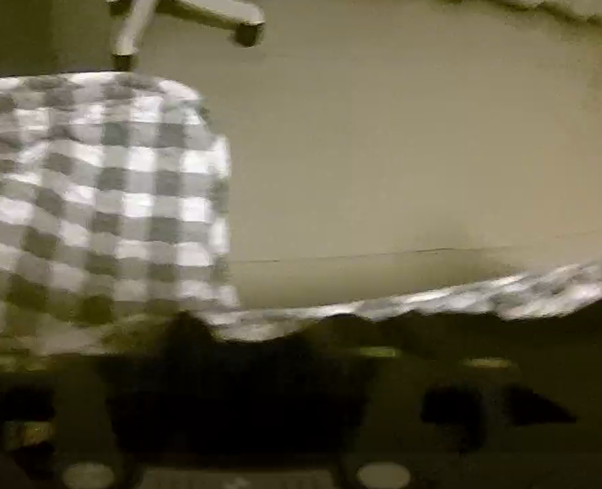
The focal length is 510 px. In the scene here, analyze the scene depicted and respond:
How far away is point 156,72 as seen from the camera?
1.014 m

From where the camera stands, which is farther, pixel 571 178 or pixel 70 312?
pixel 571 178

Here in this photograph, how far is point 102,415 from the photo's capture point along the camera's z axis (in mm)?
78

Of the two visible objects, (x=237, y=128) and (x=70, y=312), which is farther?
(x=237, y=128)

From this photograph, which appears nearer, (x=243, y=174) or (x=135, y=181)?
(x=135, y=181)

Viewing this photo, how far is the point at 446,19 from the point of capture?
1.445 m

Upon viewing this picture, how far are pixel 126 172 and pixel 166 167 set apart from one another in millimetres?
24

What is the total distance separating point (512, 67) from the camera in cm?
129.9

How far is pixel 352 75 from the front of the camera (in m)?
1.119

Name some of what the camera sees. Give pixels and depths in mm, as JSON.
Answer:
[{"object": "checked cloth", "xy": [38, 207], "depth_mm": 232}]

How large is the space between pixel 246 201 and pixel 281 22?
68.1 centimetres

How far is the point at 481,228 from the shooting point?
33.60 inches

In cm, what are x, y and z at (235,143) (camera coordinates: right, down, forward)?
(-11.6, -18.1, 89.7)

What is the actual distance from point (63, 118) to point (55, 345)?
15.2 cm

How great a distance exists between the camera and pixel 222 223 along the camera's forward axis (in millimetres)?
297

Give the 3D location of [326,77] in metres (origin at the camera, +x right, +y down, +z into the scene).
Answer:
(0.062, -0.371, 1.093)

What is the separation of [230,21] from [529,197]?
0.842 m

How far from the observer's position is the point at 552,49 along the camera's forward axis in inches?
57.25
